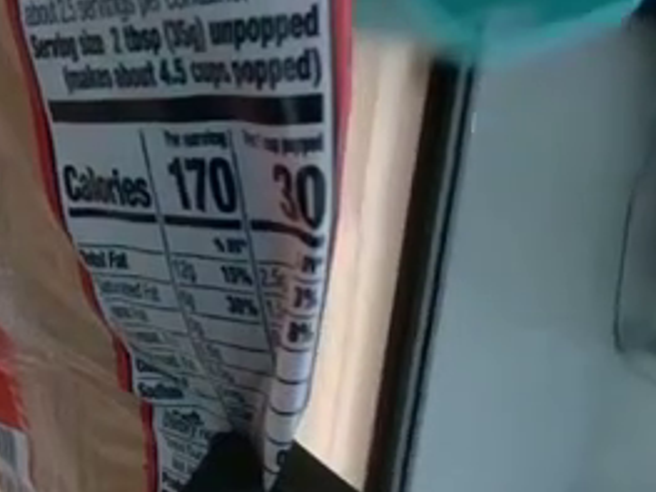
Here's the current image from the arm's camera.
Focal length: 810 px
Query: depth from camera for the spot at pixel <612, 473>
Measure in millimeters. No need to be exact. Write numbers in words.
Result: Two thousand six hundred one millimetres.
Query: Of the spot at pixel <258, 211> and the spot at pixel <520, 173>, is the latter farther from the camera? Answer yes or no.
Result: Yes.
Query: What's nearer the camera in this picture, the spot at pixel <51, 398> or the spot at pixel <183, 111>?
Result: The spot at pixel <183, 111>.
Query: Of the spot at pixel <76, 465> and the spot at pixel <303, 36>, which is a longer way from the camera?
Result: The spot at pixel <76, 465>.
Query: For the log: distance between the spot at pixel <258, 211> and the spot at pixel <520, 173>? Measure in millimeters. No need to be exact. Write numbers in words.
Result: One thousand nine hundred eighty millimetres.
